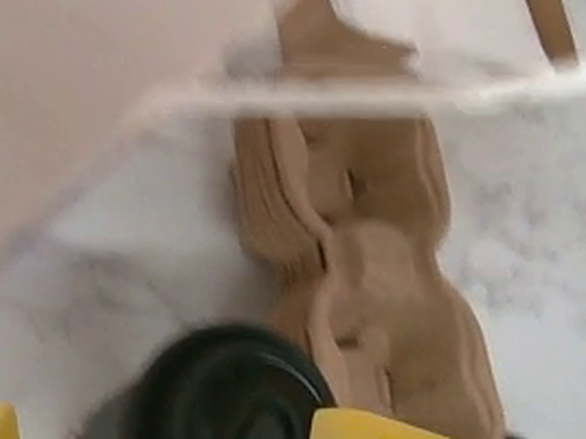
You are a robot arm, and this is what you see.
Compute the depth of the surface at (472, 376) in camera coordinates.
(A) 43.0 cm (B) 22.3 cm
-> A
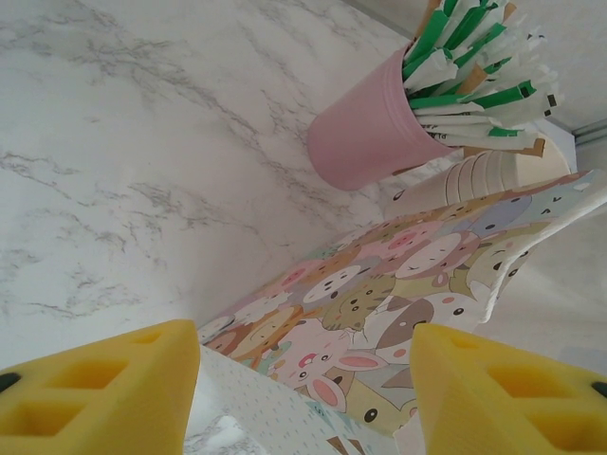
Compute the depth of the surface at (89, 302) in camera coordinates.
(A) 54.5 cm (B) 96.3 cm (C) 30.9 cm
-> C
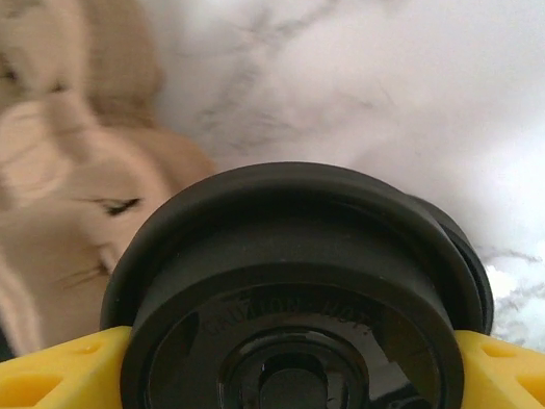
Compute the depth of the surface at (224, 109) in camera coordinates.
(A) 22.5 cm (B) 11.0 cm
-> A
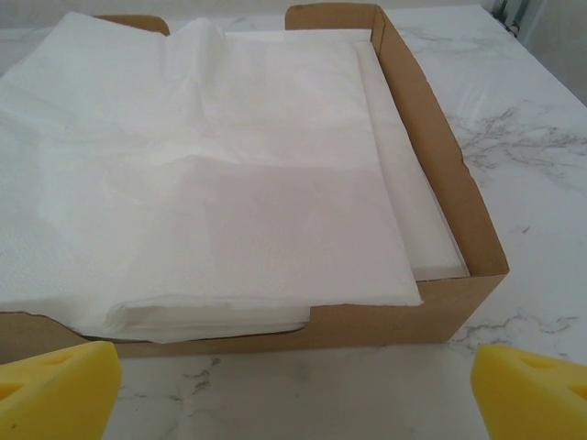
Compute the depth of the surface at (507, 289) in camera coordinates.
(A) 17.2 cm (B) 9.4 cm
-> A
